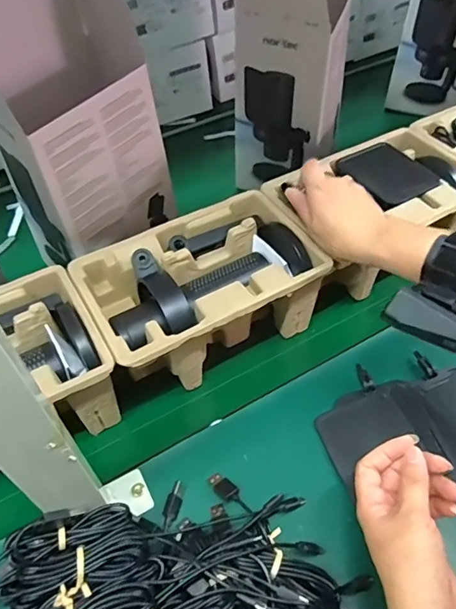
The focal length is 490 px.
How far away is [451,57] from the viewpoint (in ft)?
2.460

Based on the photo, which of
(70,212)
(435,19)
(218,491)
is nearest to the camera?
(218,491)

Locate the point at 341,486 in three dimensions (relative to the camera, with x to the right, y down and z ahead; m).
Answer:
(0.100, 0.161, 0.427)

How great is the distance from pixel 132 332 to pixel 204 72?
0.529 metres

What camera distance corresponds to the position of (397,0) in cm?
91.0

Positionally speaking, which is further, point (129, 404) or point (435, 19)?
point (435, 19)

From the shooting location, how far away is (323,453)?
17.66 inches

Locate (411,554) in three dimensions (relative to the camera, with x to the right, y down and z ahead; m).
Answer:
(0.118, 0.160, 0.308)

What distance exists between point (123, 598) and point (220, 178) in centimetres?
71.9

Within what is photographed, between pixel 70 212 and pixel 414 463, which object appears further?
pixel 70 212

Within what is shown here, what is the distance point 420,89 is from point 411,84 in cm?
1.6

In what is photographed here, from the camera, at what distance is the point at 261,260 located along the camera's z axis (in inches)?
20.31

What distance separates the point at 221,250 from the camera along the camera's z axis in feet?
1.740

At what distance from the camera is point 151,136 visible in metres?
0.532

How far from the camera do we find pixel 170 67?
2.506ft

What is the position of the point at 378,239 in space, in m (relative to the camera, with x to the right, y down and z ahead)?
(0.133, -0.057, 0.429)

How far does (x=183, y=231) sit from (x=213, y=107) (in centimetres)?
42.6

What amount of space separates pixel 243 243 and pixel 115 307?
15.0 cm

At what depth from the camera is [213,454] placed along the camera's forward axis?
452mm

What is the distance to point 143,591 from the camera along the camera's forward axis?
0.330 m

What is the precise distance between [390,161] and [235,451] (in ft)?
1.232

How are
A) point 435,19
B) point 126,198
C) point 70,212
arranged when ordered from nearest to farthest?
point 70,212 → point 126,198 → point 435,19

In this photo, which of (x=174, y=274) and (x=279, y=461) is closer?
(x=279, y=461)
